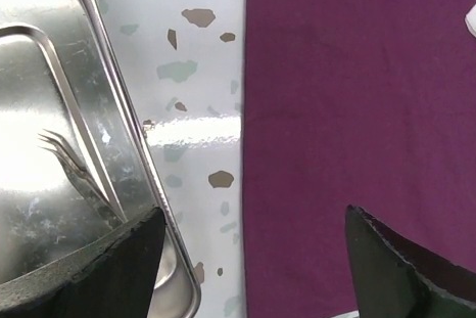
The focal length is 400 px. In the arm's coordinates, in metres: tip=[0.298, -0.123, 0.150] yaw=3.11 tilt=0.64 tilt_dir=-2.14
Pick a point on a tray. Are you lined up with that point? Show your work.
Tray: at (31, 70)
Where the gripper would land if lowered vertically: (190, 122)
Gap right in the picture ≈ -0.090 m
Gap up in the picture ≈ 0.039 m
Picture right, in the arm's axes = (cos(yaw), sin(yaw)) = (cos(3.11), sin(3.11)) = (-1.000, 0.032)
Picture up, in the arm's axes = (-sin(yaw), cos(yaw)) = (-0.032, -1.000)
Move = gap right × picture right + gap up × picture up = -0.090 × (-1.000, 0.032) + 0.039 × (-0.032, -1.000) = (0.089, -0.042) m
Target = tip + move = (0.298, -0.123) + (0.089, -0.042) = (0.387, -0.165) m
Distance to move = √(0.089² + (-0.042)²) = 0.098 m
Lined up (within 0.02 m)? 0.098 ≥ 0.02, so no
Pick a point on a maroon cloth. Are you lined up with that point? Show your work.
Maroon cloth: at (376, 109)
Where the gripper would land if lowered vertically: (190, 122)
Gap right in the picture ≈ 0.149 m
Gap up in the picture ≈ -0.001 m
Picture right, in the arm's axes = (cos(yaw), sin(yaw)) = (cos(3.11), sin(3.11)) = (-1.000, 0.032)
Picture up, in the arm's axes = (-sin(yaw), cos(yaw)) = (-0.032, -1.000)
Move = gap right × picture right + gap up × picture up = 0.149 × (-1.000, 0.032) + (-0.001) × (-0.032, -1.000) = (-0.149, 0.006) m
Target = tip + move = (0.298, -0.123) + (-0.149, 0.006) = (0.149, -0.117) m
Distance to move = √((-0.149)² + 0.006²) = 0.149 m
Lined up (within 0.02 m)? 0.149 ≥ 0.02, so no
